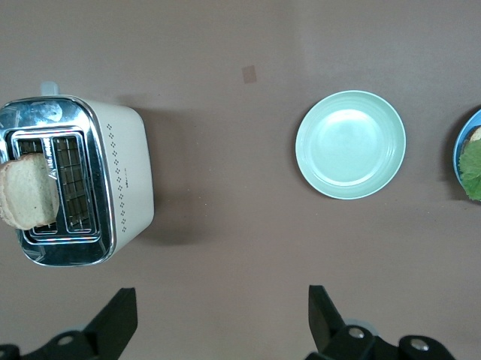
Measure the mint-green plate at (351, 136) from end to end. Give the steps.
Real span ≈ 20.2 cm
Opposite edges: (295, 145), (405, 145)
Apparent span = 405 − 295 = 110 px
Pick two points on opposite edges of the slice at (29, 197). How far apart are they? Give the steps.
Real span ≈ 10.3 cm
Opposite edges: (29, 154), (29, 228)
Apparent span = 228 − 154 = 74 px
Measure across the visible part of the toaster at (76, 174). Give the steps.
Real span ≈ 24.2 cm
Opposite edges: (65, 95), (89, 264)
Apparent span = √((89 − 65)² + (264 − 95)²) = 171 px
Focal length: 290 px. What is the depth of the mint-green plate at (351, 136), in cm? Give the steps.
Depth = focal length × real span / apparent span = 290 × 20.2 / 110 = 53.3 cm
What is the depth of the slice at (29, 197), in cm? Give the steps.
Depth = focal length × real span / apparent span = 290 × 10.3 / 74 = 40.4 cm
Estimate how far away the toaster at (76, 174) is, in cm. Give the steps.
Depth = focal length × real span / apparent span = 290 × 24.2 / 171 = 41.0 cm
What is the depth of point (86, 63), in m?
0.554
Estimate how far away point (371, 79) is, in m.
0.529
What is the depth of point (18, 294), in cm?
65.5
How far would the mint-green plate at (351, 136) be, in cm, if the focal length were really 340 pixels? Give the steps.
Depth = focal length × real span / apparent span = 340 × 20.2 / 110 = 62.4 cm
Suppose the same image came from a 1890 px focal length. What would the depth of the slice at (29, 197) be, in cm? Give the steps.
Depth = focal length × real span / apparent span = 1890 × 10.3 / 74 = 263.1 cm
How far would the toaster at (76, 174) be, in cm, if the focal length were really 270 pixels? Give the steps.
Depth = focal length × real span / apparent span = 270 × 24.2 / 171 = 38.2 cm
